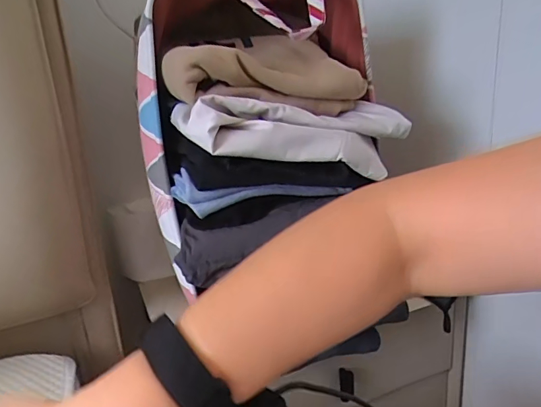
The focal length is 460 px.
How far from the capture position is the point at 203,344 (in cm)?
24.4

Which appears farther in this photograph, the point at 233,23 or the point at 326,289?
the point at 233,23

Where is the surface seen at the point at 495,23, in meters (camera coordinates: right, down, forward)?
(0.336, -0.269, 0.687)

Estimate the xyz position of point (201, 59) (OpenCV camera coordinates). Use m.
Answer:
(-0.074, -0.155, 0.496)

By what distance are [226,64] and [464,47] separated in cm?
41.8

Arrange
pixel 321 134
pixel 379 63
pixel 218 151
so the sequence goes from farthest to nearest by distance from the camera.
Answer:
1. pixel 379 63
2. pixel 321 134
3. pixel 218 151

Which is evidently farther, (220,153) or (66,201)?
(66,201)

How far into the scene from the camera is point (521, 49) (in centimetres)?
74.2

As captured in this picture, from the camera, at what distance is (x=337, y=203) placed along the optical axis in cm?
30.5

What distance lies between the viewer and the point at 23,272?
589mm

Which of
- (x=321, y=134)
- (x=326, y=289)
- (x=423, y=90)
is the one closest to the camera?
(x=326, y=289)

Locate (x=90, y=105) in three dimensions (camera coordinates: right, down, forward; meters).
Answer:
(-0.361, -0.196, 0.920)

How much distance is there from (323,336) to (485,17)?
60.7cm

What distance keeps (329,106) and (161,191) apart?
9.14 inches

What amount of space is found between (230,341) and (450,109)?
677mm

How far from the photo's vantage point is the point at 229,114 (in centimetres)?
50.0

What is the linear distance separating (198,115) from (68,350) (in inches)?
17.86

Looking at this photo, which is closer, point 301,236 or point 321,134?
point 301,236

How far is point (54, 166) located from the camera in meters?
0.577

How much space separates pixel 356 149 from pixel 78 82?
59.8 centimetres

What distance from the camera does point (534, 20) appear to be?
2.338 feet

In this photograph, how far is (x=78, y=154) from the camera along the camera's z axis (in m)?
0.627

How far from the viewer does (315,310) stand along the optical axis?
263 mm
